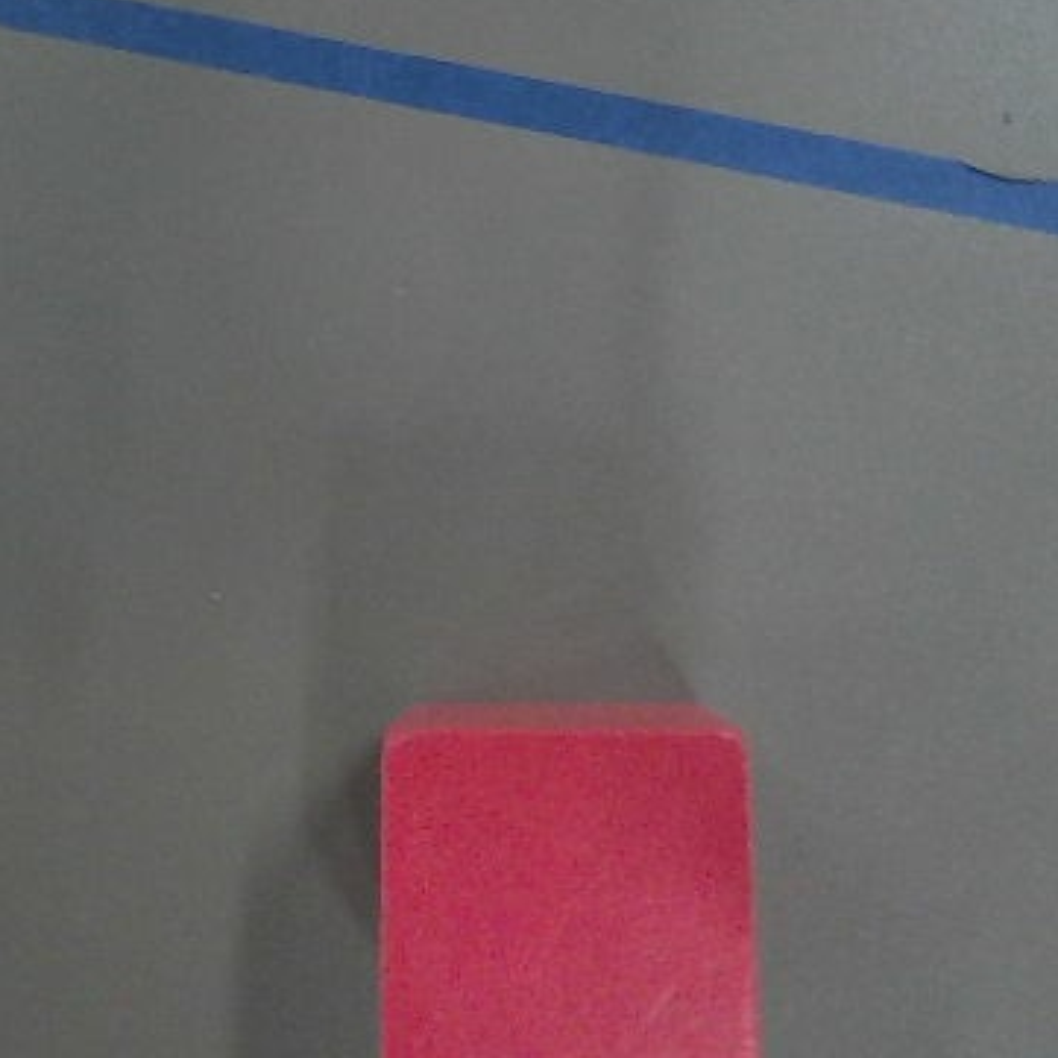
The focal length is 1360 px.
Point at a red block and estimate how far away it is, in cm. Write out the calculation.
Position in the image: (567, 845)
Opposite edges: (382, 880), (751, 880)
Apparent size = 751 - 382 = 369 px
Physical size ≈ 5.0 cm
Depth = focal length × physical size / apparent size = 1360 × 5.0 / 369 = 18.4 cm
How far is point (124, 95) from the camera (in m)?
0.258
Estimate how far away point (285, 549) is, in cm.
24.4
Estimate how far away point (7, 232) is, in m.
0.255
